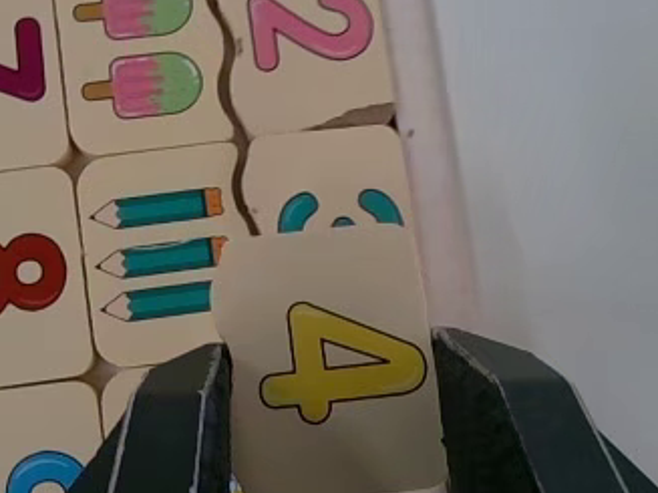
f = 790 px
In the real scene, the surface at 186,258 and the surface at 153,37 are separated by 0.039 meters, point to point.
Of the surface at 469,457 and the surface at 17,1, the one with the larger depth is the surface at 17,1.
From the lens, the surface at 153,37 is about 0.136 meters away.
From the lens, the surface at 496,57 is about 0.147 meters away.
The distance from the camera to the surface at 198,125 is 0.135 meters.
